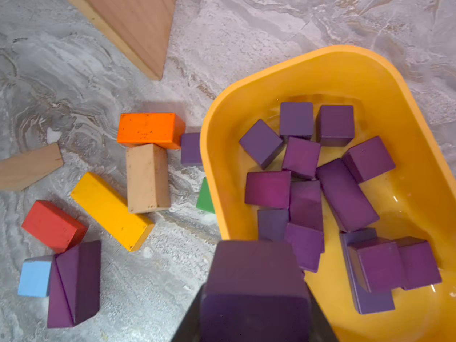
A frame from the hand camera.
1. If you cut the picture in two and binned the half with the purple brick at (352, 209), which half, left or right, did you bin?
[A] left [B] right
B
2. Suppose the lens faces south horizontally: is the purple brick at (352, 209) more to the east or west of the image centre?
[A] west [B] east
A
